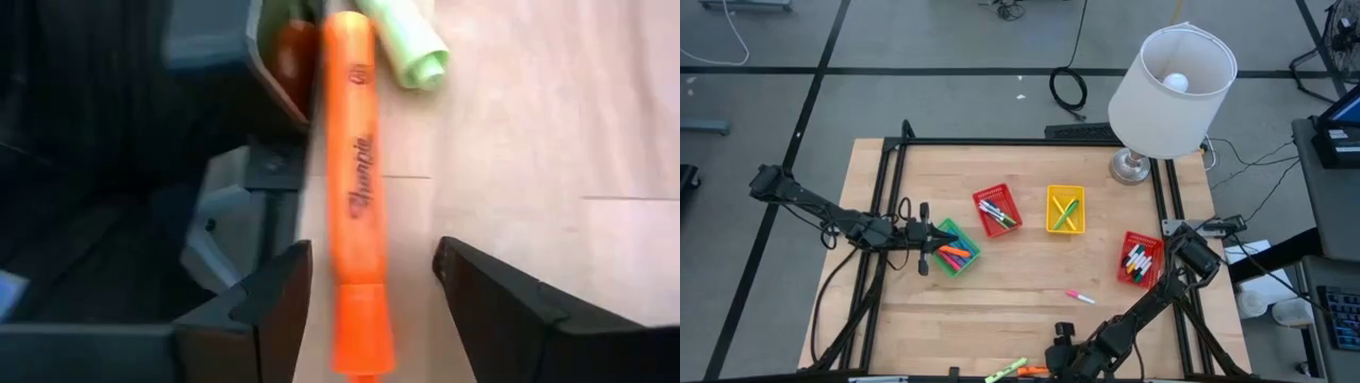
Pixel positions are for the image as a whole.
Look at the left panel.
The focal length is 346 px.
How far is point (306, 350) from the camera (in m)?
0.11
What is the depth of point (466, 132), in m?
0.11
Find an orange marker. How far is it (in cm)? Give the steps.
Pixel: (354, 202)
Opposite edges: (328, 197), (384, 196)
Size in the image = sqrt((384 - 328)^2 + (197 - 196)^2) = 56 px
Real size ≈ 1.7 cm
Distance = focal length * real size / size in the image = 346 * 1.7 / 56 = 10.5 cm
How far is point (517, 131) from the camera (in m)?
0.11
